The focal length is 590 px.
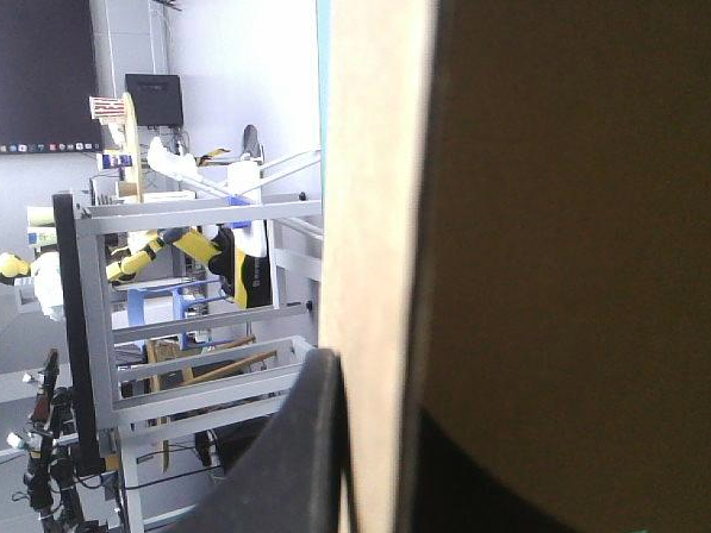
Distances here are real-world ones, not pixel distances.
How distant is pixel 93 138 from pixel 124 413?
4442 millimetres

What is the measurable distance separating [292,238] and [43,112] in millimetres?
2856

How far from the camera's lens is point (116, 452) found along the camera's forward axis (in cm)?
221.1

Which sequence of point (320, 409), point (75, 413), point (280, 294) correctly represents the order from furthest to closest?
1. point (280, 294)
2. point (75, 413)
3. point (320, 409)

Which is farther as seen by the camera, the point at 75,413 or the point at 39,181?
the point at 39,181

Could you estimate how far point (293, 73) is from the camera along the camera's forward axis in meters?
3.95

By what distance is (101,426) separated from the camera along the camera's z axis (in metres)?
2.12

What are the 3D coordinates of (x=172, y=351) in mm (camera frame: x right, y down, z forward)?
(-1485, 688, 4795)

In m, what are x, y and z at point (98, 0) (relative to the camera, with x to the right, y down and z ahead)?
(-2.531, -2.626, 5.682)

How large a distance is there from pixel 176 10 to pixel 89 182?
195.2cm

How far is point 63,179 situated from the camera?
18.674ft

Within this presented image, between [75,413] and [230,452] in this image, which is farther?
[230,452]

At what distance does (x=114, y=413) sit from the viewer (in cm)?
214.7

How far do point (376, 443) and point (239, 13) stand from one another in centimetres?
503.4

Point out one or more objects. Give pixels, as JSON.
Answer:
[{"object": "board", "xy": [562, 219]}]

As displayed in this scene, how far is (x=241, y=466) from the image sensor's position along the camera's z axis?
0.08 m

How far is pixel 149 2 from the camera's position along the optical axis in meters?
5.96

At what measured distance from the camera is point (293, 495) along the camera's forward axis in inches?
2.80
